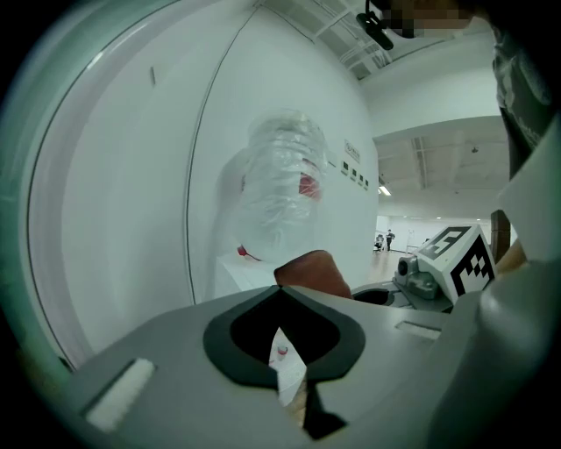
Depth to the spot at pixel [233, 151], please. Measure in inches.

17.3 in

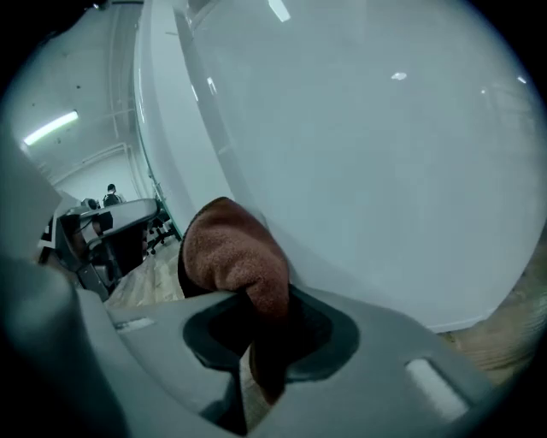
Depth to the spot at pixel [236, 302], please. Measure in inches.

2.7 in

